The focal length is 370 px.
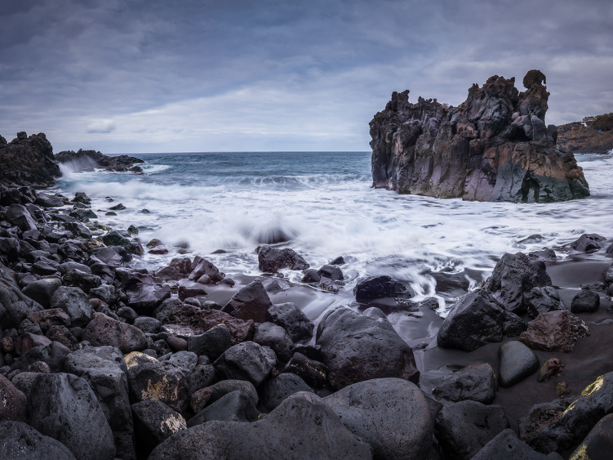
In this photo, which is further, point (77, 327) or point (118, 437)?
point (77, 327)

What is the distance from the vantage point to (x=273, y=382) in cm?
320

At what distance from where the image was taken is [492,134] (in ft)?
50.9

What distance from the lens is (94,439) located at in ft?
6.76

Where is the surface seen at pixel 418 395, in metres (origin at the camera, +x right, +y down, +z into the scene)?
(0.78, 1.15, 2.52)

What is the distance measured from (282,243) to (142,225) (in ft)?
16.5

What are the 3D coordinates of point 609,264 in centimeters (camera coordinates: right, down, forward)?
(465, 53, 533)

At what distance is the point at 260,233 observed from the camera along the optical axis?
962cm

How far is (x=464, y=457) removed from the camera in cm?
240

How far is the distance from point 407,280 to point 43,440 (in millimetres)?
5248

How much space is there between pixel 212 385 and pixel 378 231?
742 centimetres

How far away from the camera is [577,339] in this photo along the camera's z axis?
3324 mm

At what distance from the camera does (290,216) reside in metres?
11.3

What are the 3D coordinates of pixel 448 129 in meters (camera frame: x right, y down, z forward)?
(6.86, -4.83, 17.33)

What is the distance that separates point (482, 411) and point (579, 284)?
135 inches

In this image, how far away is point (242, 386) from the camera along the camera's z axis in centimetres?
299

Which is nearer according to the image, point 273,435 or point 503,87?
point 273,435

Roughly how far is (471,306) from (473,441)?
1.62 meters

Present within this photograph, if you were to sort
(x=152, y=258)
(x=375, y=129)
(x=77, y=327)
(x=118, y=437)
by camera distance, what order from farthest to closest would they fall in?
(x=375, y=129)
(x=152, y=258)
(x=77, y=327)
(x=118, y=437)

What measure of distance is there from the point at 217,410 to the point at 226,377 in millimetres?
695

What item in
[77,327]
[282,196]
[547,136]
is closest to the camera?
[77,327]

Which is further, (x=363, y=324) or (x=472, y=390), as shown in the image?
(x=363, y=324)

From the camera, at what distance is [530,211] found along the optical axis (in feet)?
38.8
